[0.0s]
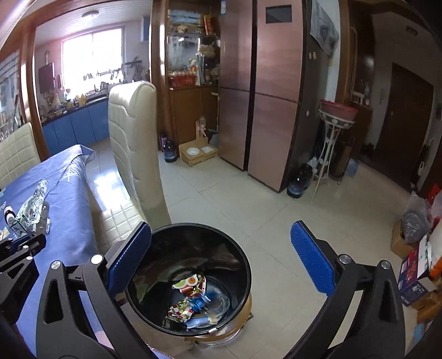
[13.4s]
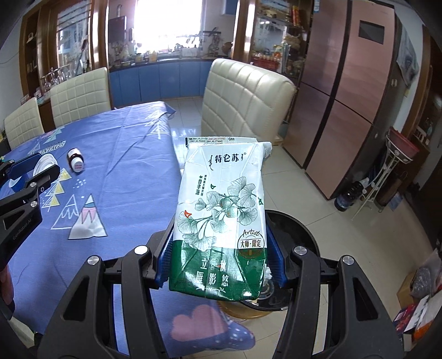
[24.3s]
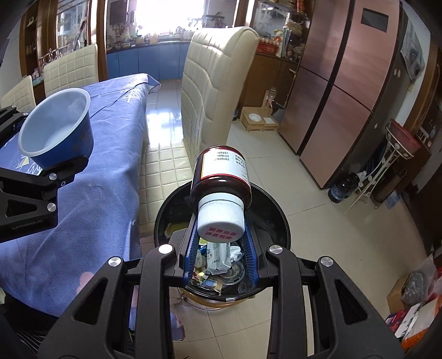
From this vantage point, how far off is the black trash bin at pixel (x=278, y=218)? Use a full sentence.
The estimated depth of the black trash bin at pixel (x=278, y=218) from the camera is 0.9 ft.
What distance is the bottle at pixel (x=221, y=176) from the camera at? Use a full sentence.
The estimated depth of the bottle at pixel (x=221, y=176) from the camera is 0.4 ft.
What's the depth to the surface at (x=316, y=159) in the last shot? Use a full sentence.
The surface at (x=316, y=159) in the last shot appears at a camera distance of 4.2 ft.
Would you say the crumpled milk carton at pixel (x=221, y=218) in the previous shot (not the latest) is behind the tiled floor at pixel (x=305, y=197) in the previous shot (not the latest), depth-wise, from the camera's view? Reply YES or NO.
NO
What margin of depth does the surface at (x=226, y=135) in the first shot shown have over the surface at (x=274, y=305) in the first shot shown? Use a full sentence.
Seen from the camera, the surface at (x=226, y=135) in the first shot shown lies further off than the surface at (x=274, y=305) in the first shot shown by about 3.3 ft.
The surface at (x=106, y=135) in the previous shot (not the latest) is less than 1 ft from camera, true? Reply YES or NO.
NO
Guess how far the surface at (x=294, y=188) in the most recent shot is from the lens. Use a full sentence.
The camera's distance to the surface at (x=294, y=188) in the most recent shot comes out to 4.2 ft.
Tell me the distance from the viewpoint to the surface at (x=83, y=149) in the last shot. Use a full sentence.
The surface at (x=83, y=149) in the last shot sits 0.4 ft from the camera.
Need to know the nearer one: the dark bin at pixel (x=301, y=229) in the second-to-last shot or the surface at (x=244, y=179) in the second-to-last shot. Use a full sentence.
Between the dark bin at pixel (x=301, y=229) in the second-to-last shot and the surface at (x=244, y=179) in the second-to-last shot, the one that comes first in depth is the surface at (x=244, y=179) in the second-to-last shot.
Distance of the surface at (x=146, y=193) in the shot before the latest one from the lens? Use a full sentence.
The depth of the surface at (x=146, y=193) in the shot before the latest one is 1.0 ft.
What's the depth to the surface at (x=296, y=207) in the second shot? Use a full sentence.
The image puts the surface at (x=296, y=207) in the second shot at a depth of 4.1 ft.
